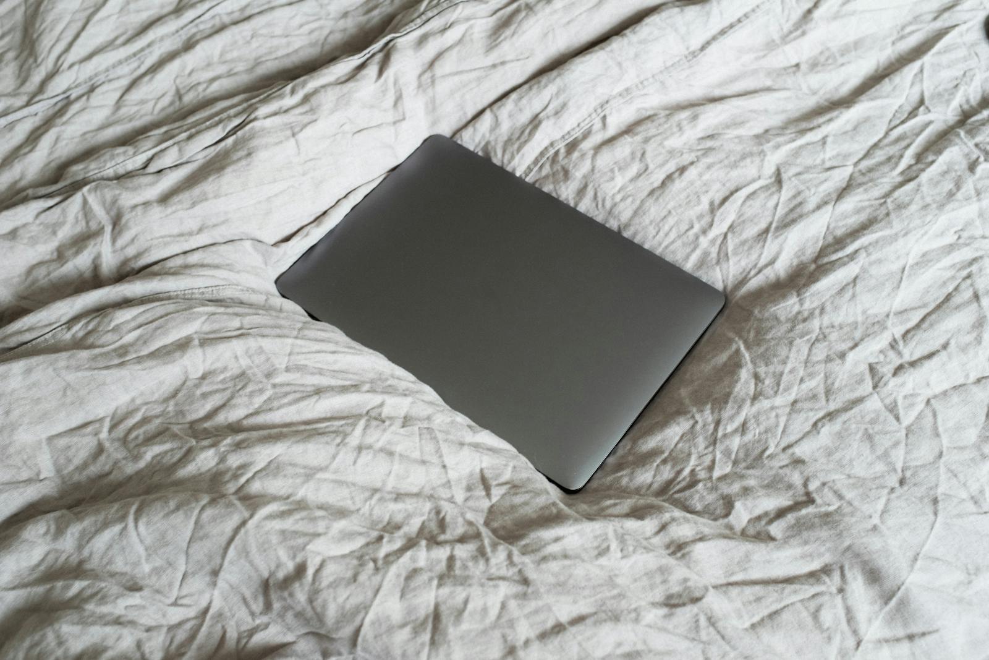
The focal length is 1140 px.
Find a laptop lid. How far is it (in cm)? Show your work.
Pixel: (507, 306)
Edge pixels: (336, 227), (665, 377)
Span in pixels = sqrt((665 - 336)**2 + (377 - 227)**2) = 362 px
Physical span ~ 29.6 cm
Distance = focal length * physical span / span in pixels = 1140 * 29.6 / 362 = 93.2 cm
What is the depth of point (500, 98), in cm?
107.1
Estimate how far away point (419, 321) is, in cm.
92.5
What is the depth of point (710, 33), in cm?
108.4
